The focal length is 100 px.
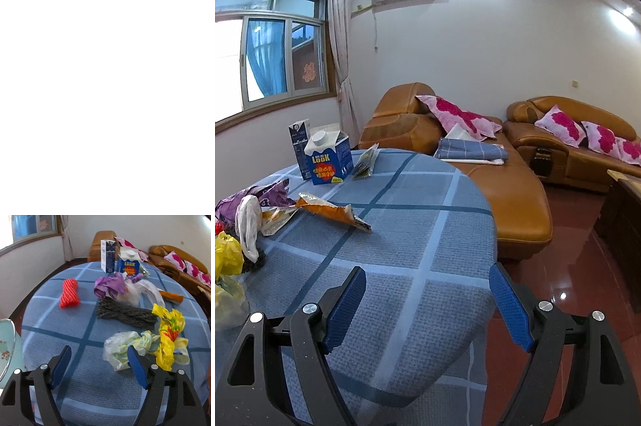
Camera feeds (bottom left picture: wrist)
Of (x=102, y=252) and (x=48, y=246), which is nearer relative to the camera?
(x=102, y=252)

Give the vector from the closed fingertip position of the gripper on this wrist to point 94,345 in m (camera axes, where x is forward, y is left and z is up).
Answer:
(0.030, 0.010, -0.005)

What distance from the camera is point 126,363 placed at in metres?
0.12

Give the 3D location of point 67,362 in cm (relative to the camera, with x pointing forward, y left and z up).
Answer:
(9.5, 4.0, -4.5)

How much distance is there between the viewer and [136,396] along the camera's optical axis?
0.10m

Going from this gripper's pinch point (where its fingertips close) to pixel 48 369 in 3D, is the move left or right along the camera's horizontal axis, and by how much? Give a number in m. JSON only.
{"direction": "left", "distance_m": 0.038}

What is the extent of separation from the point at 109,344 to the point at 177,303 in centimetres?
25.5

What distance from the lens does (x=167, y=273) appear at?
1411mm

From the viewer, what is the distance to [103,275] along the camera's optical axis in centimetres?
33.8

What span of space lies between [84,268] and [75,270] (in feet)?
0.13

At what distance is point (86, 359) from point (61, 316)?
108 millimetres

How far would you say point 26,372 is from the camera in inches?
2.33

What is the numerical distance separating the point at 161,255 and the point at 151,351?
7.807 feet

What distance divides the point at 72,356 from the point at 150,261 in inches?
83.70

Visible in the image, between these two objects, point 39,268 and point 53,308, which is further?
point 39,268

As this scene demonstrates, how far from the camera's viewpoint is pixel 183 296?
20.9 centimetres

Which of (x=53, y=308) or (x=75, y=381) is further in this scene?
(x=53, y=308)

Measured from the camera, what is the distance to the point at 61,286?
10.70 inches

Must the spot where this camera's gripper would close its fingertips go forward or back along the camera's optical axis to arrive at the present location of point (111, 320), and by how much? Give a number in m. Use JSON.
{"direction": "forward", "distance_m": 0.070}

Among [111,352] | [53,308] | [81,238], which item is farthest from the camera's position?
[81,238]

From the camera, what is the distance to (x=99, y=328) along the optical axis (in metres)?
0.18

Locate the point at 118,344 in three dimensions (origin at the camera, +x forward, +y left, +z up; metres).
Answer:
(0.136, -0.019, -0.033)

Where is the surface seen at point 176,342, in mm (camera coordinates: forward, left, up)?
(116, -103, -32)

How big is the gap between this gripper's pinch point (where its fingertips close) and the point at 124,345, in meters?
0.03

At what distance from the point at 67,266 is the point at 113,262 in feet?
7.63

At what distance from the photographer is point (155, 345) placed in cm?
13.0

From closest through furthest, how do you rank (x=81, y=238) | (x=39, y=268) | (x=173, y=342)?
(x=173, y=342), (x=39, y=268), (x=81, y=238)
